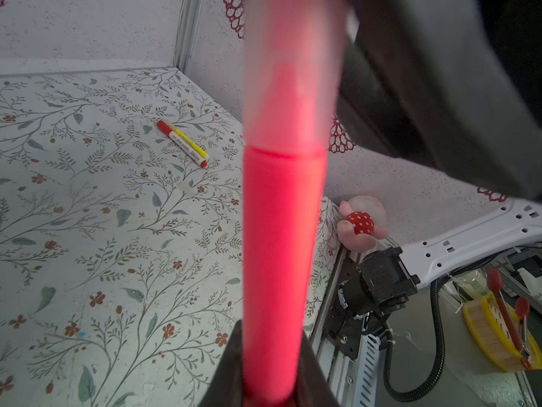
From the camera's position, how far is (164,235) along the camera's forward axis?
37.7cm

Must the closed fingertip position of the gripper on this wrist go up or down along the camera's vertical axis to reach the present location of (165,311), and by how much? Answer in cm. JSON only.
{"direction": "down", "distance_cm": 8.9}

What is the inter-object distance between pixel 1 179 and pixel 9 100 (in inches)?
6.95

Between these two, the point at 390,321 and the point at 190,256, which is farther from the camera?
the point at 390,321

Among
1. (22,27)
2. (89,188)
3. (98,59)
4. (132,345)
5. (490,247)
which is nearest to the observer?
(132,345)

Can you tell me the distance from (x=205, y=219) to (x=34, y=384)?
274mm

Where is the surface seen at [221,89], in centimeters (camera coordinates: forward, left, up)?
(74.8, 16.6, 35.3)

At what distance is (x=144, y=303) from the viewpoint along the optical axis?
0.309 metres

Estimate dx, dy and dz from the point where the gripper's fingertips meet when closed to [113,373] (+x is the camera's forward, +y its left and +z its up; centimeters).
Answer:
(16.0, 17.5, -12.9)

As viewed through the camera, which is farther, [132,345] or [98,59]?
[98,59]

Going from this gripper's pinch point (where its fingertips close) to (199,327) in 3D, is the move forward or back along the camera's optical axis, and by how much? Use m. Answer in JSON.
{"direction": "forward", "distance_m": 0.228}

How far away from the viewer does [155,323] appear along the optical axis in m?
0.302

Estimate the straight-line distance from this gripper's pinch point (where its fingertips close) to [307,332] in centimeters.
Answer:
33.7

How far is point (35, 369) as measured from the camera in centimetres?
23.0

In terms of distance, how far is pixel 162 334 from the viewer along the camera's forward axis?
298 mm

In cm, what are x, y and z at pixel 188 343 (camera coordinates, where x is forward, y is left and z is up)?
(30.5, 11.0, -17.5)

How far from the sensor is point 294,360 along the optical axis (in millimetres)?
61

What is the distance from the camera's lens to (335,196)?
28.58 inches

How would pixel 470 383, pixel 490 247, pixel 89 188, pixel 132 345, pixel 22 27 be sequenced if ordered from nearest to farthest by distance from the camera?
pixel 132 345 < pixel 490 247 < pixel 89 188 < pixel 22 27 < pixel 470 383

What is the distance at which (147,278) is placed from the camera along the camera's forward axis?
1.077 feet

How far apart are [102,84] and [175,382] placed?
1.936ft

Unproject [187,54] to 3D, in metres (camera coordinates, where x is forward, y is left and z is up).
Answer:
(0.742, 0.276, 0.458)

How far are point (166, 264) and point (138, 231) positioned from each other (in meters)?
0.068

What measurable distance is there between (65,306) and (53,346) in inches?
1.55

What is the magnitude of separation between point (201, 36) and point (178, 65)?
0.119 metres

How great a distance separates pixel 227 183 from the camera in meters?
0.517

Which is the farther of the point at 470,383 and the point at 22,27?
the point at 470,383
